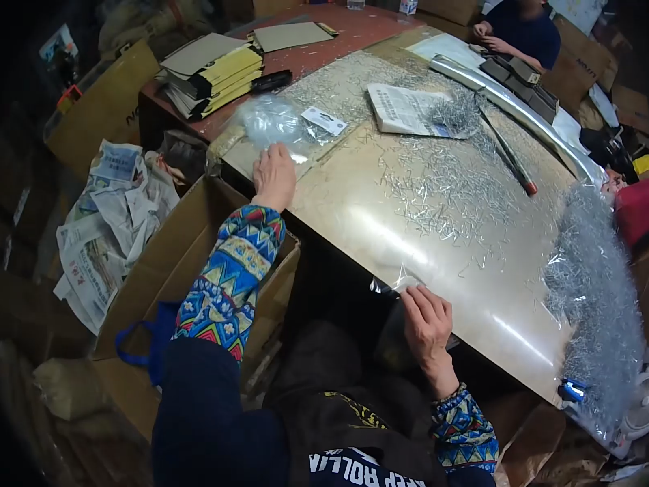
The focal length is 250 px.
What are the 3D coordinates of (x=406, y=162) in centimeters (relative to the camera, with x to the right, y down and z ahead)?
(17.0, -17.3, 48.8)

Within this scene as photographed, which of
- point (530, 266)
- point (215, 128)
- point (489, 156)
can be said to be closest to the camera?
point (530, 266)

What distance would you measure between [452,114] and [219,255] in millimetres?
587

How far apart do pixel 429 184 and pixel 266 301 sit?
41.7 centimetres

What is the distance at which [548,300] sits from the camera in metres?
0.369

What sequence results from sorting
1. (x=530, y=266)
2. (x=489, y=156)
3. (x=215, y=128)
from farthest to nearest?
1. (x=215, y=128)
2. (x=489, y=156)
3. (x=530, y=266)

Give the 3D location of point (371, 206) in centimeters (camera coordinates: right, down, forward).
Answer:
(8.7, -6.9, 45.6)

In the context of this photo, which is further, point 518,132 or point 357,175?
point 518,132

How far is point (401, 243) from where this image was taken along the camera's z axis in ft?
1.408

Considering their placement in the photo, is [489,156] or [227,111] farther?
[227,111]

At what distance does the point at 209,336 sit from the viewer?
0.794ft

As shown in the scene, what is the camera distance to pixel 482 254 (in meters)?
0.416

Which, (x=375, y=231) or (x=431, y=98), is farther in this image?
(x=431, y=98)

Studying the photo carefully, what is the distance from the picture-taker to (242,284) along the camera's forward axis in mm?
313

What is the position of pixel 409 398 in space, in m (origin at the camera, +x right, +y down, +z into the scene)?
(0.202, 0.386, 0.508)

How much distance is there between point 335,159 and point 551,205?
1.913 feet

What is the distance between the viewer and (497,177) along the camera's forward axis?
0.478m

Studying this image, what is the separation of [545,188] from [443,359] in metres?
0.548

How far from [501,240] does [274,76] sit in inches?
27.67

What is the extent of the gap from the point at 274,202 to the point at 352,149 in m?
0.222

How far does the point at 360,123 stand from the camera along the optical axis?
1.736 ft

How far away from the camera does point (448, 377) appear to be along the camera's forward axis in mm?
343

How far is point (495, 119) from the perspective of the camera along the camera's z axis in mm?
553
